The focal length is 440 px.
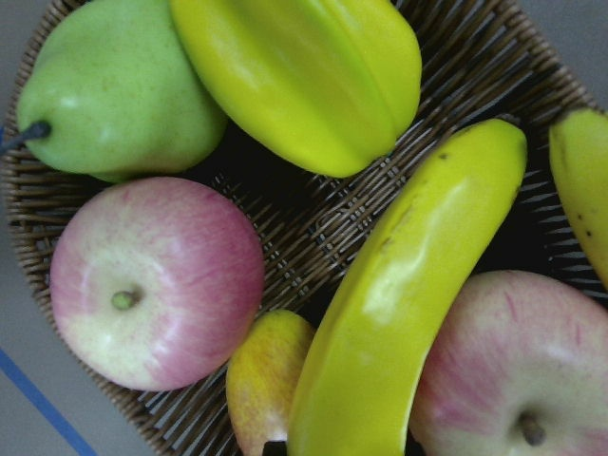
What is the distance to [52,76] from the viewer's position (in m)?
0.131

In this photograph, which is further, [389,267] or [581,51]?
[581,51]

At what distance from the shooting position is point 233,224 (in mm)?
167

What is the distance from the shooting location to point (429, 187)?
0.129 metres

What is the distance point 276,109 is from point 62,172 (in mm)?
123

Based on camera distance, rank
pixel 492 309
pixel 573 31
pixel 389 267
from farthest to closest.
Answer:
pixel 573 31, pixel 492 309, pixel 389 267

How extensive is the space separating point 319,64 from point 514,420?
130 mm

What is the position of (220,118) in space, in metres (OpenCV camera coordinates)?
(-0.033, -0.043, 0.176)

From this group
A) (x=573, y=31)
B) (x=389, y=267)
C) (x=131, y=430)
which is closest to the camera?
(x=389, y=267)

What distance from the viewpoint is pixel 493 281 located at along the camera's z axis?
152 mm

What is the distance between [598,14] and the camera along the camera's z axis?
18.8cm

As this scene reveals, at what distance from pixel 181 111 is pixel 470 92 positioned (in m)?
0.117

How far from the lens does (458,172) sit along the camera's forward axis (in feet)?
0.424

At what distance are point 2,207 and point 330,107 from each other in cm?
19.2

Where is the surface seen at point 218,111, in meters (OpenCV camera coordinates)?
(-0.034, -0.045, 0.173)

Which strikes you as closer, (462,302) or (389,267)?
(389,267)

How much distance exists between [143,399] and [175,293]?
0.084 metres

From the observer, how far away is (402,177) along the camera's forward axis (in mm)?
208

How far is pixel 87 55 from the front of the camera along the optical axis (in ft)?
0.451

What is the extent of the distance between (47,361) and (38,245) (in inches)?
3.73

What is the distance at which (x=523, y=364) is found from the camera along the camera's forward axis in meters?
0.136

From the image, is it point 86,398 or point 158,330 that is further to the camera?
point 86,398

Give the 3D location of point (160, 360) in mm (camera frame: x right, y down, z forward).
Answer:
(-51, 48, 156)
